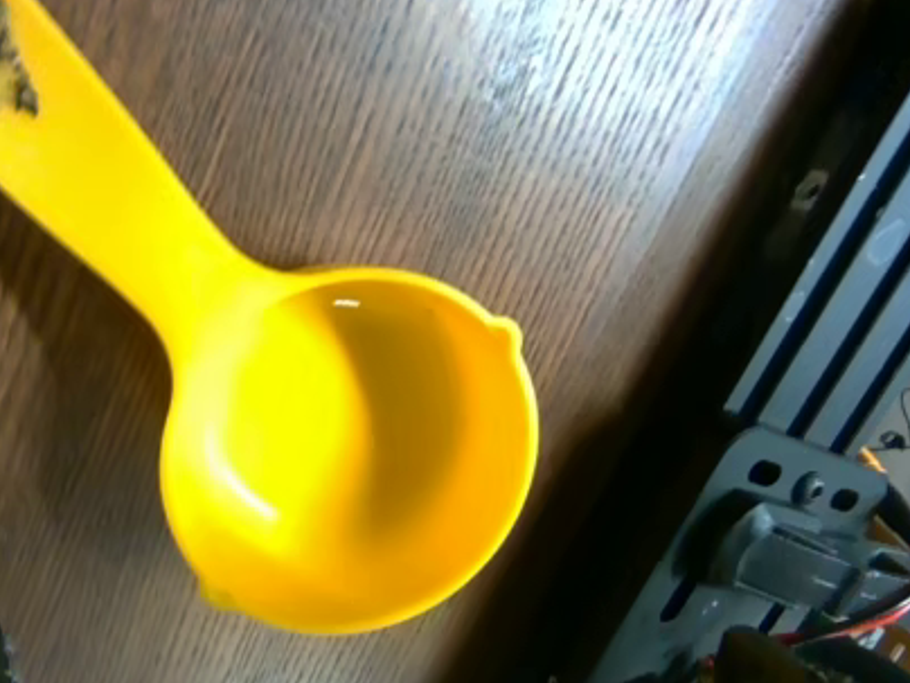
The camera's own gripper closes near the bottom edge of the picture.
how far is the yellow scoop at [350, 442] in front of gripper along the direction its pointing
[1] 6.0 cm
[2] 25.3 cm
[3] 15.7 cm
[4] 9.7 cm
1

